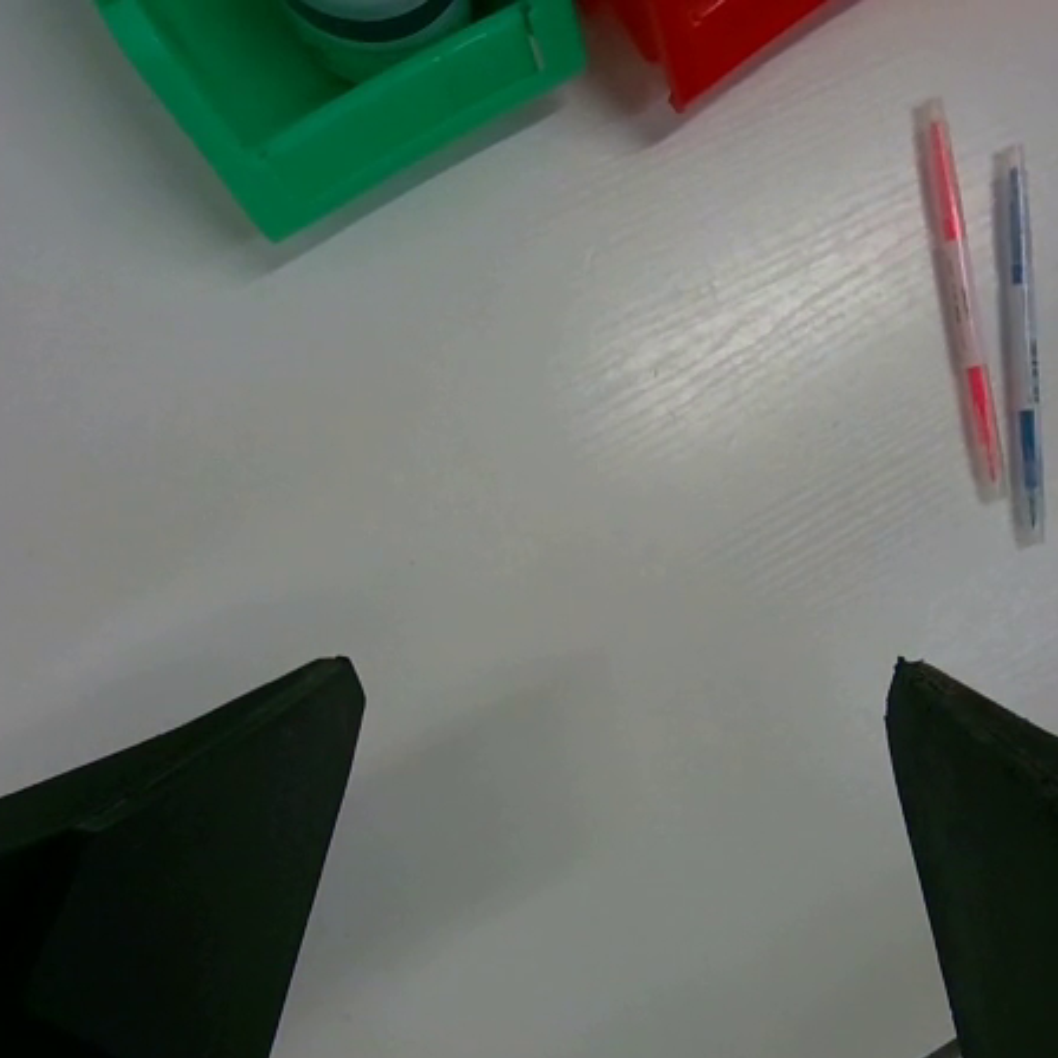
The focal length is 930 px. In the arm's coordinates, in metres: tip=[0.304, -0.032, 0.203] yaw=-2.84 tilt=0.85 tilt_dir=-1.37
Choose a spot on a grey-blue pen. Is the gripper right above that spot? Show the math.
Grey-blue pen: pixel (1021, 353)
Spot straight below the gripper: (575, 604)
Offset right in the image ≈ 0.175 m
Offset up in the image ≈ 0.095 m
Image right, in the arm's axes = (cos(yaw), sin(yaw)) = (cos(-2.84), sin(-2.84)) = (-0.955, -0.297)
Image up, in the arm's axes = (-sin(yaw), cos(yaw)) = (0.297, -0.955)
Move = offset right × image right + offset up × image up = 0.175 × (-0.955, -0.297) + 0.095 × (0.297, -0.955) = (-0.139, -0.143) m
Goal = tip + move = (0.304, -0.032) + (-0.139, -0.143) = (0.165, -0.175) m
Length of the move = √((-0.139)² + (-0.143)²) = 0.199 m
Lined up (within 0.02 m)? 0.199 ≥ 0.02, so no
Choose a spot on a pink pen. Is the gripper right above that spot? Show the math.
Pink pen: pixel (938, 166)
Spot straight below the gripper: (575, 604)
Offset right in the image ≈ 0.141 m
Offset up in the image ≈ 0.166 m
Image right, in the arm's axes = (cos(yaw), sin(yaw)) = (cos(-2.84), sin(-2.84)) = (-0.955, -0.297)
Image up, in the arm's axes = (-sin(yaw), cos(yaw)) = (0.297, -0.955)
Move = offset right × image right + offset up × image up = 0.141 × (-0.955, -0.297) + 0.166 × (0.297, -0.955) = (-0.085, -0.200) m
Goal = tip + move = (0.304, -0.032) + (-0.085, -0.200) = (0.219, -0.232) m
Length of the move = √((-0.085)² + (-0.200)²) = 0.217 m
Lined up (within 0.02 m)? 0.217 ≥ 0.02, so no
